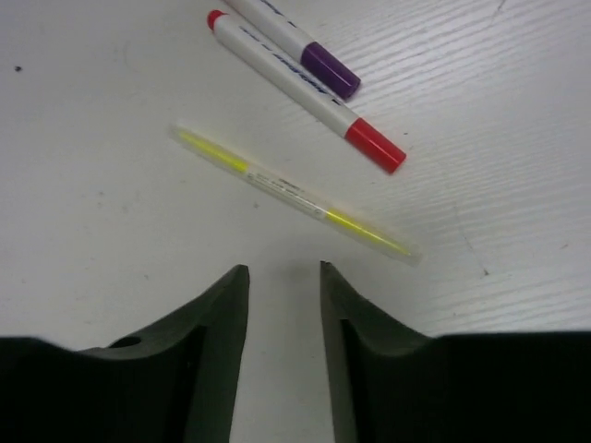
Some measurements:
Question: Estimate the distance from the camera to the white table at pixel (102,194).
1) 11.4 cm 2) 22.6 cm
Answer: 2

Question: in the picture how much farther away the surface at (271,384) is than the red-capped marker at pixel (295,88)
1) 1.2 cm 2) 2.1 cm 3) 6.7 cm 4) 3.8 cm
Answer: 4

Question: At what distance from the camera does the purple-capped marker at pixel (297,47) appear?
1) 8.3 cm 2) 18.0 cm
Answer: 2

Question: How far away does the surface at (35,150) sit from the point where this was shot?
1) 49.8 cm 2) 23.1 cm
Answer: 2

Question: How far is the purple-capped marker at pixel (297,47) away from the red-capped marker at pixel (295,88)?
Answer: 1.9 cm

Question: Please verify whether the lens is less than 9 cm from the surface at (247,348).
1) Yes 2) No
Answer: 2

